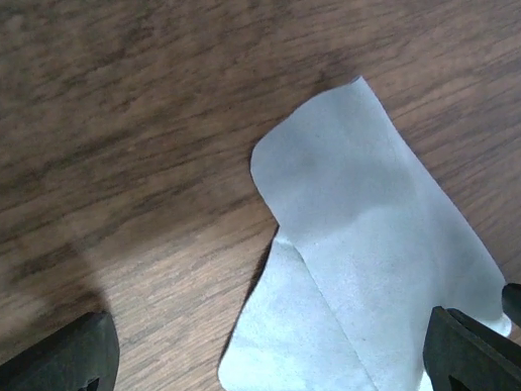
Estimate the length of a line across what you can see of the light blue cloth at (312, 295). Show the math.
Physical span ~ 9.2 cm
Edge pixels: (220, 362), (448, 197)
Span in the image = sqrt((448 - 220)**2 + (362 - 197)**2) = 281 px
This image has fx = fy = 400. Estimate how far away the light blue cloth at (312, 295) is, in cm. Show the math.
Depth = focal length * physical span / span in the image = 400 * 9.2 / 281 = 13.1 cm
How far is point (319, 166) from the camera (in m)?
0.111
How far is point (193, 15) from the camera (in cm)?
8.5
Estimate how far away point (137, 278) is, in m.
0.097
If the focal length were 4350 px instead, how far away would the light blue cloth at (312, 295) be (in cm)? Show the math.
Depth = focal length * physical span / span in the image = 4350 * 9.2 / 281 = 142.4 cm
